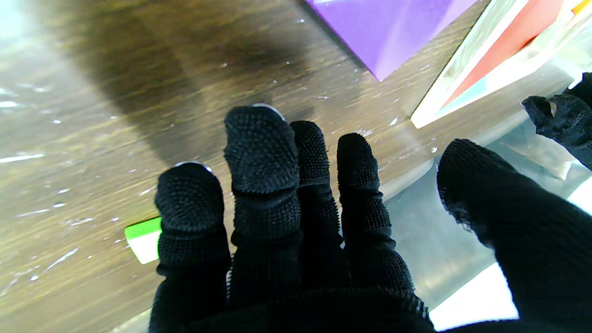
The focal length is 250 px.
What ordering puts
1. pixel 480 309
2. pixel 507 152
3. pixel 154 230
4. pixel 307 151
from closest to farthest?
pixel 307 151 < pixel 154 230 < pixel 480 309 < pixel 507 152

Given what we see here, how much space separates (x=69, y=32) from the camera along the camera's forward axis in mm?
55

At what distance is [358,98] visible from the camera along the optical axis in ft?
0.482

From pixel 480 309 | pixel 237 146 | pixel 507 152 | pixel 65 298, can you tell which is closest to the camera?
pixel 237 146

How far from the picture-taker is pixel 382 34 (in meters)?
0.093

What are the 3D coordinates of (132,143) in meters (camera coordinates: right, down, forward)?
(-0.061, -0.008, 0.091)

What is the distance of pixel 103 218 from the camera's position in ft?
0.398

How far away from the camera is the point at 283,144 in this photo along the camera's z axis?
6.1cm

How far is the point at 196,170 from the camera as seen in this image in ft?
0.244

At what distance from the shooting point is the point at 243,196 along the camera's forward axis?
0.067 m

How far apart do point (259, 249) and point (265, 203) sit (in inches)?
0.57

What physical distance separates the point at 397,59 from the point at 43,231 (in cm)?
17.2

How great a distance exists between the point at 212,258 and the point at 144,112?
0.053 metres

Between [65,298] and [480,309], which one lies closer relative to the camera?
[65,298]

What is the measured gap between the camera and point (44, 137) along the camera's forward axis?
72 millimetres

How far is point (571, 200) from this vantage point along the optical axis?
21.38 inches

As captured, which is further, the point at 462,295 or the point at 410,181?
the point at 410,181

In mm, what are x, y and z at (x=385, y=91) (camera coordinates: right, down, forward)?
(51, -45, 155)

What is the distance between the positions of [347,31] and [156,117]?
2.79 inches

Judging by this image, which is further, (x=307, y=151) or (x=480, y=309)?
(x=480, y=309)

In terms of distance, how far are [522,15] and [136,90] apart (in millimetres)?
180

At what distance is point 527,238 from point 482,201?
0.013 meters

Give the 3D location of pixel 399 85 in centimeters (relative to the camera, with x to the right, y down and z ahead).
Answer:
(6.1, -4.9, 15.8)
